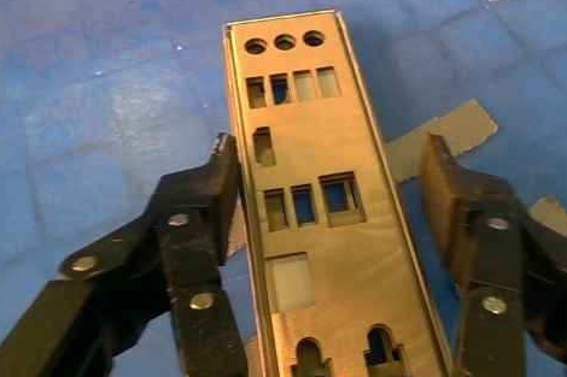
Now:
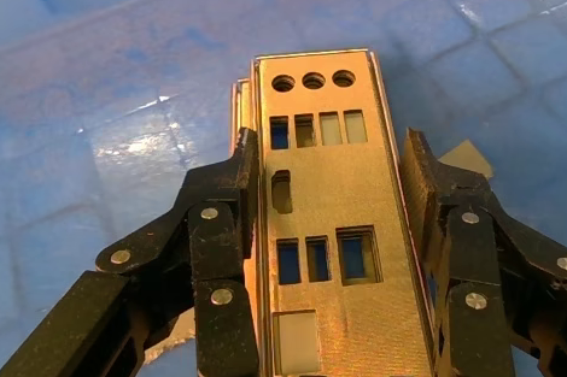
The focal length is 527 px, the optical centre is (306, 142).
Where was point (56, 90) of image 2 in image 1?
[71, 35]
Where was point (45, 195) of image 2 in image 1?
[63, 133]
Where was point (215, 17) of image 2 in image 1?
out of view
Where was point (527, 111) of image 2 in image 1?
[529, 75]
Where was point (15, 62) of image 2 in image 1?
[28, 5]
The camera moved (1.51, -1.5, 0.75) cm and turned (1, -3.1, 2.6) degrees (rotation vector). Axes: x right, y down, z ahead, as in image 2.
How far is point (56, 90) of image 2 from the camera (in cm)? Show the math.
In image 1: (71, 35)
Lens distortion: small
Without the rotation = (71, 35) rotated by (-1, 3.1, -2.6) degrees = (101, 57)
Parallax in x = 101 - 56 = 45 px
Pixels from centre = 101 - 306 = -205 px
Depth = (focal length × move right - pixels from centre × move ahead) / parallax = (527 × 1.51 - (-205) × 0.75) / 45 = (795.77 - (-153.75)) / 45 = 949.52 / 45 = 21.1 cm
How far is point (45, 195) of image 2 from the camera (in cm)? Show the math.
In image 1: (63, 133)
Lens distortion: small
Without the rotation = (63, 133) rotated by (-1, 3.1, -2.6) degrees = (97, 152)
Parallax in x = 97 - 45 = 52 px
Pixels from centre = 97 - 306 = -209 px
Depth = (focal length × move right - pixels from centre × move ahead) / parallax = (527 × 1.51 - (-209) × 0.75) / 52 = (795.77 - (-156.75)) / 52 = 952.52 / 52 = 18.3 cm
